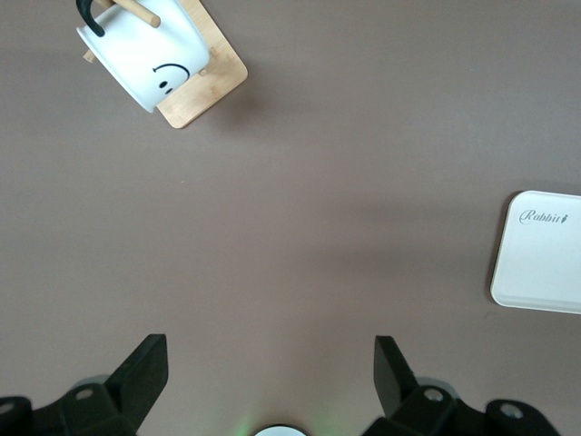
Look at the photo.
Operator: Which gripper-frame move puts the fingers right at the black handle (millimeters)? Reply in plain English.
Robot: 158 mm left, 214 mm up and 158 mm forward in the hand's frame.
Operator: Which side would I find the cup on relative to my fingers, left or right? Reply in plain English.
Robot: Pretty sure it's left.
Operator: Forward distance along the approach axis, fingertips to the cup (millimeters)? Reply in plain English.
Robot: 172 mm more.
